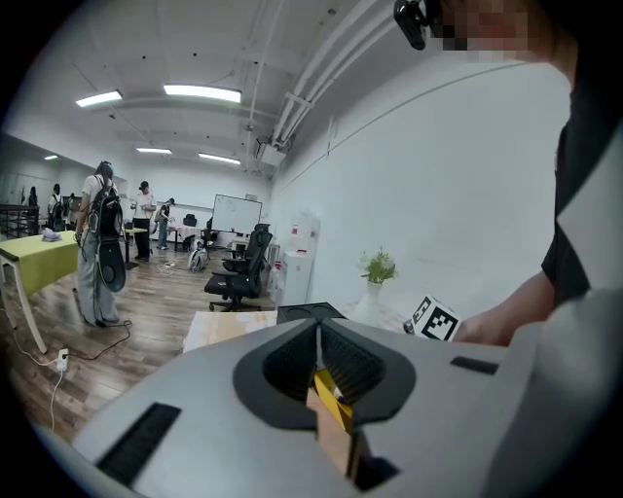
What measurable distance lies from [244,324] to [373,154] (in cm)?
135.2

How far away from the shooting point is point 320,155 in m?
1.812

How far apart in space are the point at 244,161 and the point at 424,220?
214.43 inches

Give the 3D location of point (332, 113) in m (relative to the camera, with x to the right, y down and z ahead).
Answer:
(0.272, -1.925, 1.634)

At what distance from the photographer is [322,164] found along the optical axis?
1.739 meters

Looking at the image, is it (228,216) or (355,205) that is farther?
(228,216)

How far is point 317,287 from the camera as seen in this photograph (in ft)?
5.070

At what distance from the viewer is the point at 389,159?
857 mm

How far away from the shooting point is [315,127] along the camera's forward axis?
2093 mm

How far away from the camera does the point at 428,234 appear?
24.80 inches

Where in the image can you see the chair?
(238, 275)

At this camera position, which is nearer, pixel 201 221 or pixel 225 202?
pixel 225 202

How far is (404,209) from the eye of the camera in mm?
764

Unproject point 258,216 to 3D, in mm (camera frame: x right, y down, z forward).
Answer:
(-1463, -864, 3741)

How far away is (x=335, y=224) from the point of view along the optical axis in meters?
1.379

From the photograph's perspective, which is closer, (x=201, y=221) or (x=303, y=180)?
(x=303, y=180)

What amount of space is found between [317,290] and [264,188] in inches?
197.34

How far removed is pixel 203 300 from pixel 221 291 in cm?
79.2
